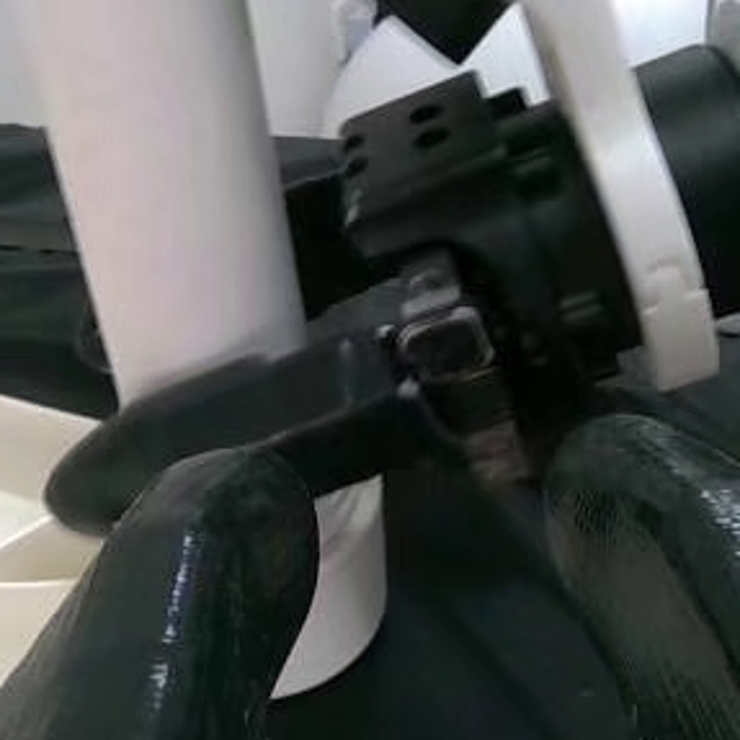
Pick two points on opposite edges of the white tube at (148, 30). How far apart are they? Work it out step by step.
Physical size ≈ 3.3 cm
Edges: (32, 55), (243, 10)
Size in the image = √((243 − 32)² + (55 − 10)²) = 216 px
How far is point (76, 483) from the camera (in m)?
0.179
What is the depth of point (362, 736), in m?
0.205
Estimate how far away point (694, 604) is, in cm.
7.0
